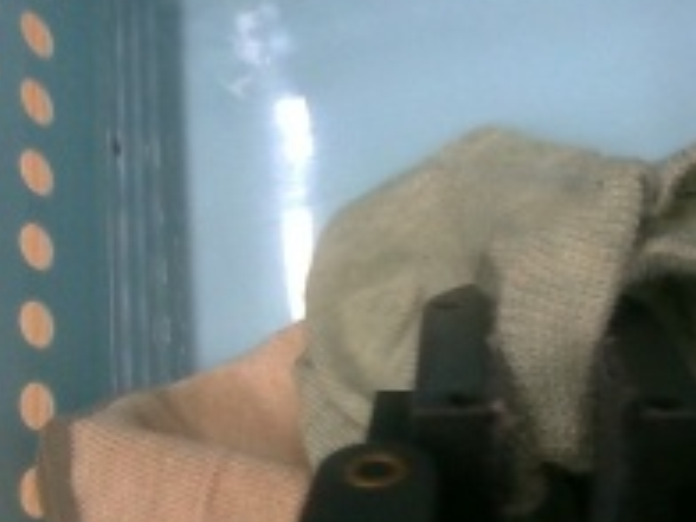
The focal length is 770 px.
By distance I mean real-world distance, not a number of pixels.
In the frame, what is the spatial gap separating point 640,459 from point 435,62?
0.112m

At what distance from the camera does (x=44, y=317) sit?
15.0 centimetres

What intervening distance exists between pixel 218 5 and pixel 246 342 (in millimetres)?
77

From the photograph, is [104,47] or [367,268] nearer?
[367,268]

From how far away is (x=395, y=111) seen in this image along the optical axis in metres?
0.163

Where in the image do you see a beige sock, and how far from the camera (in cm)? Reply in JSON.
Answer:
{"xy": [197, 484], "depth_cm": 11.0}

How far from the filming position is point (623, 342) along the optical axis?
0.277 feet

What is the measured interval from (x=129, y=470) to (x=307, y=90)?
0.087 metres

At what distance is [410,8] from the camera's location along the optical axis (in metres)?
0.168

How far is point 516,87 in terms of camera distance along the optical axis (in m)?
0.157

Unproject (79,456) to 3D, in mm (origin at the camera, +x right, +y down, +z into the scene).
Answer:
(-42, 31, 128)

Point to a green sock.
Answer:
[537, 271]

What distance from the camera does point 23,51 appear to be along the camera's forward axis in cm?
16.0

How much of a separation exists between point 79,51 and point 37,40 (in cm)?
1.3

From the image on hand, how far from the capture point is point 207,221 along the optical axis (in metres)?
0.168

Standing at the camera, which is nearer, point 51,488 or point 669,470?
point 669,470

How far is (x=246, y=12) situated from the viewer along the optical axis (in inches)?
7.04

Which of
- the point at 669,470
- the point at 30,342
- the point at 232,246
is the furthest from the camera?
the point at 232,246

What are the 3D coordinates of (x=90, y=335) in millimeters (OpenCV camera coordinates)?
(-50, 15, 160)
